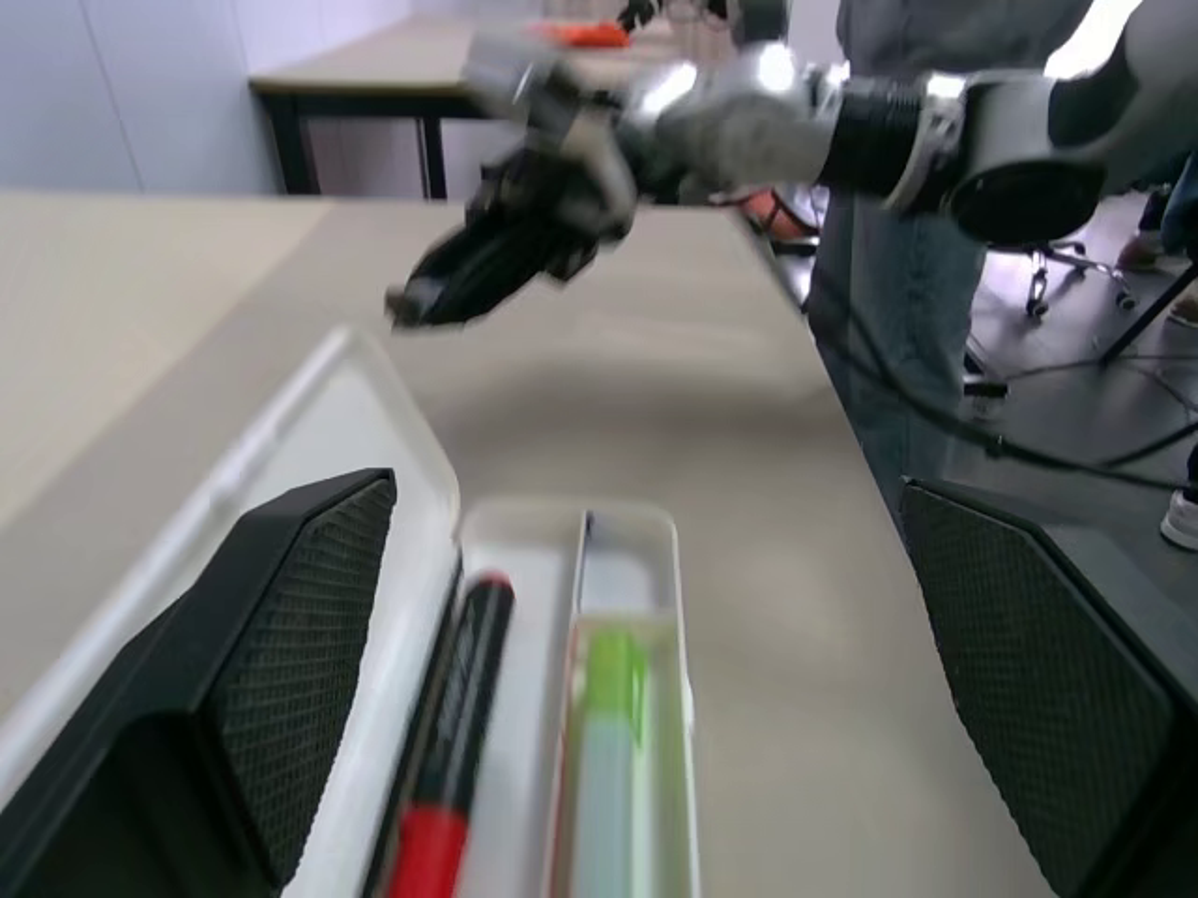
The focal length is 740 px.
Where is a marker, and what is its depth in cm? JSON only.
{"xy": [435, 827], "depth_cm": 19.1}
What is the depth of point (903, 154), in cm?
34.0
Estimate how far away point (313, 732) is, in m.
0.073
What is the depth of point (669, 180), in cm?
35.7
